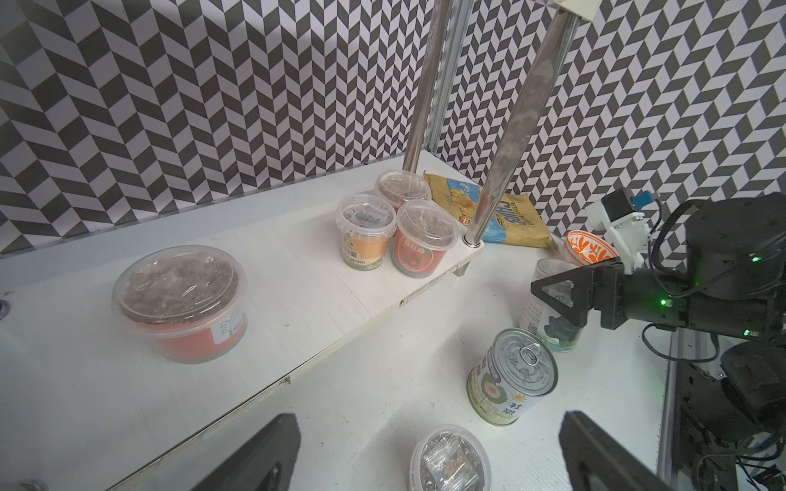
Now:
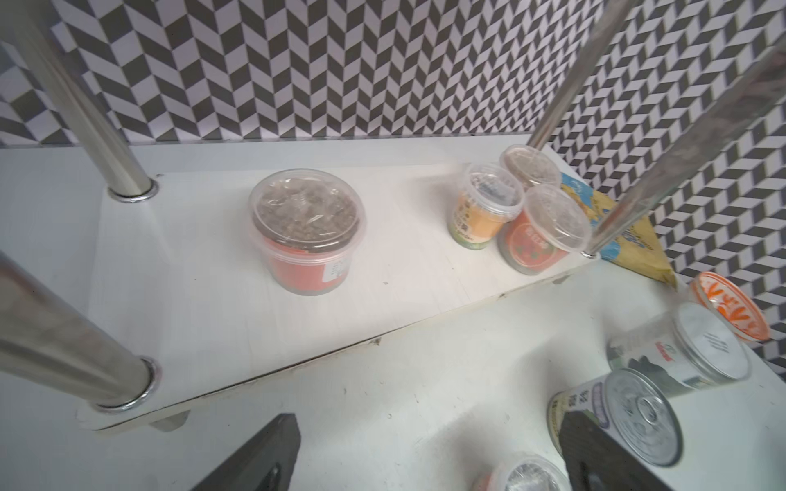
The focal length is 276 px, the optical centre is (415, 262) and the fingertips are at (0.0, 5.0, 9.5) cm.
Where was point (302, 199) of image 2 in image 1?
[172, 276]
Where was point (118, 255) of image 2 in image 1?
out of view
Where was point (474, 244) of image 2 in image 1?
[367, 265]
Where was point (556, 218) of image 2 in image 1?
[426, 226]
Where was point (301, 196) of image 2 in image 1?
[170, 274]
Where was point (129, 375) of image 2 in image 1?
out of view
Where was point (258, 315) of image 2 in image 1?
[153, 397]
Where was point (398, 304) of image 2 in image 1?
[302, 340]
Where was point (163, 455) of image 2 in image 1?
out of view
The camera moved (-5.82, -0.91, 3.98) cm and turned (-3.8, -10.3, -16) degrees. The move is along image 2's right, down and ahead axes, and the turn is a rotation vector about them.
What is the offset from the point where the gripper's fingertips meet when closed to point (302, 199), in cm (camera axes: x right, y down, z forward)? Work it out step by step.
Same point in image 1: (172, 276)
Lens distortion: small
Without the rotation = (172, 276) rotated by (3.8, 10.3, 16) degrees = (254, 204)
Parallax in x = 254 − 302 = -48 px
Pixels from centre = 254 − 415 = -161 px
Depth = (focal length × move right − pixels from centre × move ahead) ÷ parallax = (276 × (-5.82) − (-161) × 3.98) ÷ (-48) = (-1606.32 − (-640.78)) ÷ (-48) = -965.54 ÷ (-48) = 20.1 cm
Right of the camera ≈ -8.4 cm
Down from the camera ≈ -4.3 cm
Offset = (right, down, depth) − fingertips = (-8.4, -4.3, 20.1) − (0.0, 5.0, 9.5) = (-8.4, -9.3, 10.6) cm
Would the fingertips close on that exact spot? no
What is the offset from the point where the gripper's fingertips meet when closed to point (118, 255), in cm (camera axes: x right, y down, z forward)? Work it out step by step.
Same point in image 1: out of view, so can't triangulate
Depth ≈ 20.6 cm
Right of the camera ≈ -22.4 cm
Down from the camera ≈ -0.5 cm
Offset = (right, down, depth) − fingertips = (-22.4, -0.5, 20.6) − (0.0, 5.0, 9.5) = (-22.4, -5.5, 11.1) cm
Would the fingertips close on that exact spot? no
